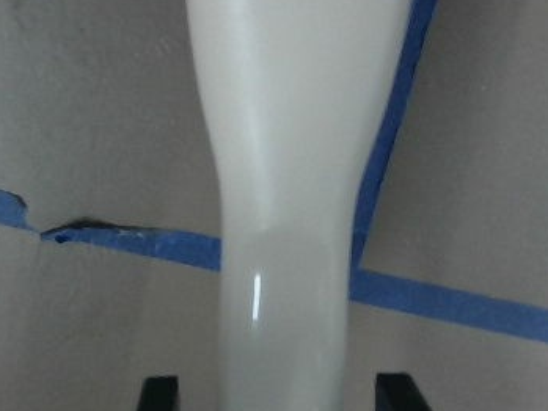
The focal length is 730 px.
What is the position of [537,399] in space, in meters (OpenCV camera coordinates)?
(0.072, 0.053, 0.210)

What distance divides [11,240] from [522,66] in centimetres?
13.6

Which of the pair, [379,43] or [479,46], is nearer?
[379,43]

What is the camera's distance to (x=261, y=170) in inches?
4.88

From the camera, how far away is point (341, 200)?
0.128 meters

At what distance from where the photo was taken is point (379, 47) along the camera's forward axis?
0.392ft

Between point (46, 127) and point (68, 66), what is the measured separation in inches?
0.68

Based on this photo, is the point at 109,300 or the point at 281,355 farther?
the point at 109,300

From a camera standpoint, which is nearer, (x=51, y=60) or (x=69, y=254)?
(x=51, y=60)

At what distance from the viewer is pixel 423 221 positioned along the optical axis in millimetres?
189

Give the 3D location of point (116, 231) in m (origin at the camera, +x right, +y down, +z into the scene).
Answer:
(-0.042, 0.007, 0.191)

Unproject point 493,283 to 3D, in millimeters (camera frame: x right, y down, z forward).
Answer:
(57, 20, 196)

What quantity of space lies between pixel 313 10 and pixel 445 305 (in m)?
0.109

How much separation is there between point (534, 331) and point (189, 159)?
102 mm

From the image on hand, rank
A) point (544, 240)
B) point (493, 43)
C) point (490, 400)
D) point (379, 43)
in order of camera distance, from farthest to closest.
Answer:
point (490, 400) → point (544, 240) → point (493, 43) → point (379, 43)

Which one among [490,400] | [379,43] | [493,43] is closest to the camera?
[379,43]

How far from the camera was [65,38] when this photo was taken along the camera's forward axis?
0.171m

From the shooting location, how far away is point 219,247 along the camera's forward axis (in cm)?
19.3

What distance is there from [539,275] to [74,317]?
0.409 feet

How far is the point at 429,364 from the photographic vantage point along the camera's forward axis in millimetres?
206

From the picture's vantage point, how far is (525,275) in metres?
0.194

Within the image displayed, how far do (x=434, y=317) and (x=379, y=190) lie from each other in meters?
0.040

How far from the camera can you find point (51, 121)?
17.9cm
